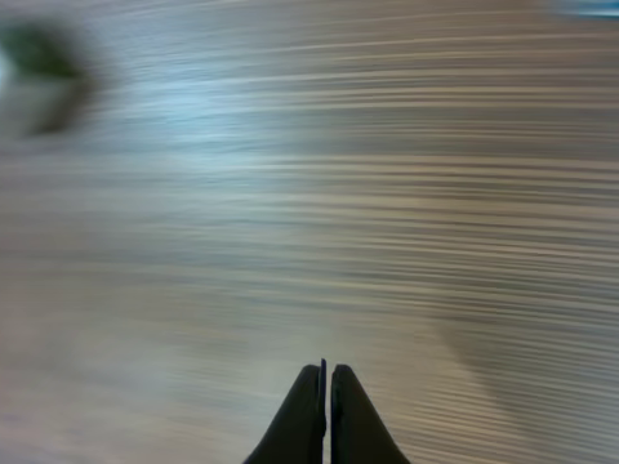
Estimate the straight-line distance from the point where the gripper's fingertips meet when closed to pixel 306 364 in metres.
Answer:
0.058

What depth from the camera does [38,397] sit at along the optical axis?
0.656 ft

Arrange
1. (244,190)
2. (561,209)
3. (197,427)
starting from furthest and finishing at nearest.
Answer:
(197,427)
(244,190)
(561,209)

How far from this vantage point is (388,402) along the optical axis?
0.471 feet

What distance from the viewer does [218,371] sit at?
0.537 ft

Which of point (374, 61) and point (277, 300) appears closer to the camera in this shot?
point (374, 61)

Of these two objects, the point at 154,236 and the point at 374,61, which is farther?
the point at 154,236

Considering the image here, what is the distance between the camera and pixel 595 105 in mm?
107

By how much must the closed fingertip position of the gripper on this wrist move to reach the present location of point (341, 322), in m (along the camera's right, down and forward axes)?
(0.007, -0.003, 0.048)

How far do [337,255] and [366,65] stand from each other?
60 mm

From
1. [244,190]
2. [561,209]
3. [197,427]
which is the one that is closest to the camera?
[561,209]

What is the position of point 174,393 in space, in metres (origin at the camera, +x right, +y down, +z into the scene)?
(-0.055, 0.066, 0.173)

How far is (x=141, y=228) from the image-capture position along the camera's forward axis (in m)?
0.161

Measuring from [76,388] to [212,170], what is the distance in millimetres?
124

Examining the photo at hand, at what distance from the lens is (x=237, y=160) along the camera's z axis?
0.143m

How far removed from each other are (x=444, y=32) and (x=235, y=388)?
0.142 metres

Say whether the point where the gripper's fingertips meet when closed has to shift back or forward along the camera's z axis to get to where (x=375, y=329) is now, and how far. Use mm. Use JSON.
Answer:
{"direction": "forward", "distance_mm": 45}

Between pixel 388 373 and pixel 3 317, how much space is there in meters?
0.176

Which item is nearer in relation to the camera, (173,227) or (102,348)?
(173,227)

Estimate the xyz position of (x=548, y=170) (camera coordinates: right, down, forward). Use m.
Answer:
(0.067, -0.017, 0.113)

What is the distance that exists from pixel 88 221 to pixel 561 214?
16.7cm

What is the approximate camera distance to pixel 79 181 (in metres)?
0.166

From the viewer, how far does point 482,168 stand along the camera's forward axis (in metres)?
0.119

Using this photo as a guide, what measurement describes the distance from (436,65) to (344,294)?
0.250 feet

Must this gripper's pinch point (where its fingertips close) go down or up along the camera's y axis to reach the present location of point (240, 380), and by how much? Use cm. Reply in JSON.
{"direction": "down", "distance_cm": 2.2}

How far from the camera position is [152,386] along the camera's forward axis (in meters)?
0.176

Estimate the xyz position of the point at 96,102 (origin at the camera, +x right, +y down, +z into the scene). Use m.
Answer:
(-0.078, -0.047, 0.156)
